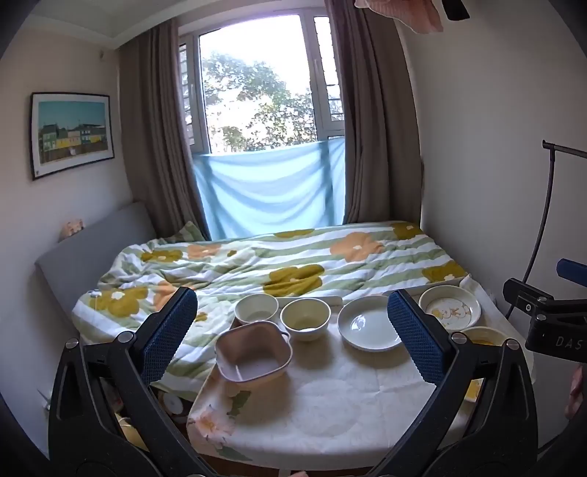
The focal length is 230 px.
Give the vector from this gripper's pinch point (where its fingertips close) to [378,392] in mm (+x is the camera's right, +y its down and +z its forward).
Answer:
(147, 252, 169)

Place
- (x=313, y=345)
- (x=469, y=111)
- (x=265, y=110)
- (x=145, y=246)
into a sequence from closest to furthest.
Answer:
(x=313, y=345), (x=469, y=111), (x=145, y=246), (x=265, y=110)

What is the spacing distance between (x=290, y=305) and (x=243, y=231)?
1257mm

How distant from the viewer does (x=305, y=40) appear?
47.61 inches

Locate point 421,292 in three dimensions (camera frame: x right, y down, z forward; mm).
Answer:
(326, 163, 496)

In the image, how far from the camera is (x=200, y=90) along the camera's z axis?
53.57 inches

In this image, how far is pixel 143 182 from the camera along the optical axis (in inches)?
56.19

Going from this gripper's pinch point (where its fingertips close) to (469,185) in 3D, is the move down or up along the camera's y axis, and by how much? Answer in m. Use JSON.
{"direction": "up", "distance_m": 0.248}

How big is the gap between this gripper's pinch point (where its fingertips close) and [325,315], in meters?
0.398

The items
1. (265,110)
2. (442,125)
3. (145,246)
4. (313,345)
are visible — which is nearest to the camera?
(313,345)

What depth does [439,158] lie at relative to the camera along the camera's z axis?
42.95 inches

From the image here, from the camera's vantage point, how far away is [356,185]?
4.820 ft

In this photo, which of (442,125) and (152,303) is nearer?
(152,303)

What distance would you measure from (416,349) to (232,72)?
183.6 cm

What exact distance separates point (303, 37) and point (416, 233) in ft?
5.120

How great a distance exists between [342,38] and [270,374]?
1704 mm

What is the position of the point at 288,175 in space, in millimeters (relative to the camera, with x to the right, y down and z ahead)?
(-39, -378, 1562)

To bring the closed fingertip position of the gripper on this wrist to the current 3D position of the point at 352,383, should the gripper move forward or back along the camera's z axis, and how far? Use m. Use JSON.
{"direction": "forward", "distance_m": 0.198}

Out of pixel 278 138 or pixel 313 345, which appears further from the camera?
pixel 278 138

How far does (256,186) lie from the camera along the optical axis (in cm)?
158.6

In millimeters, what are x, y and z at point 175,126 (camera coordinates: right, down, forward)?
(-839, -721, 1309)

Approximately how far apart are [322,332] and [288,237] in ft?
2.877

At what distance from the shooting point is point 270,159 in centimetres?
153.1

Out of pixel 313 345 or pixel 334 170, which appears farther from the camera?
pixel 334 170

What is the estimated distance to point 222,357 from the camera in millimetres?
384

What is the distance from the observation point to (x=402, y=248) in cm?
102.4

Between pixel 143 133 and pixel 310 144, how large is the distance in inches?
50.33
